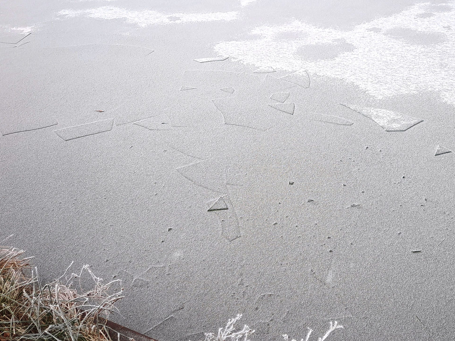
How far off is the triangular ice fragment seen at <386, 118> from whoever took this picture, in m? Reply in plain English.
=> Looks like 4.62 m.
